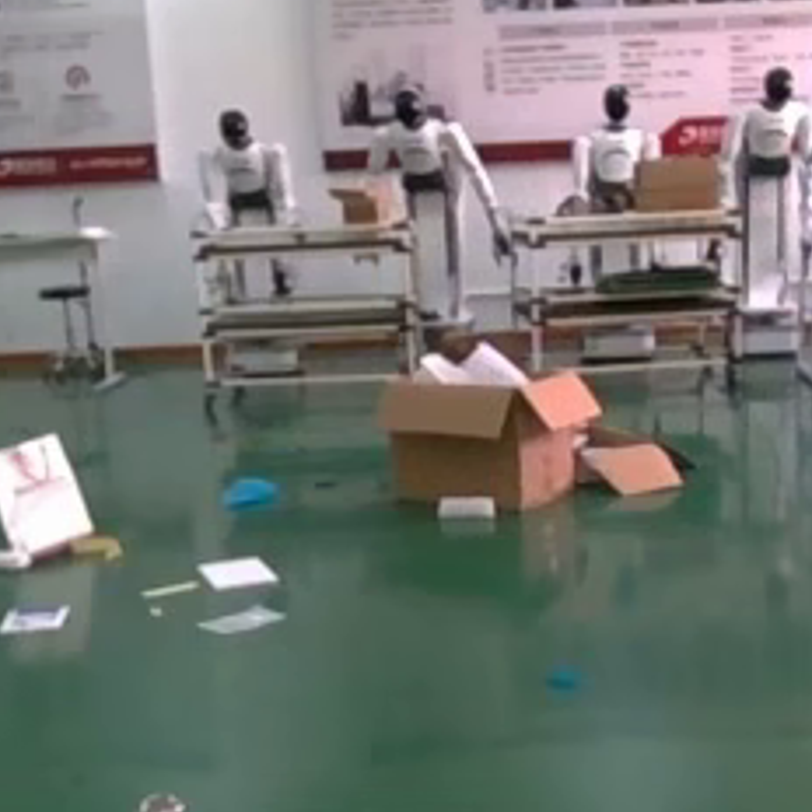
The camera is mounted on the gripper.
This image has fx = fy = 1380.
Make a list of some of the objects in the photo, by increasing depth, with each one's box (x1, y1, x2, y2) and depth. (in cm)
white paper sheet: [200, 556, 280, 592], 407.1 cm
open brown cardboard box: [378, 346, 602, 511], 426.0 cm
white humanoid robot: [570, 84, 662, 360], 680.5 cm
white humanoid robot: [368, 88, 511, 326], 701.7 cm
white humanoid robot: [200, 108, 298, 298], 705.6 cm

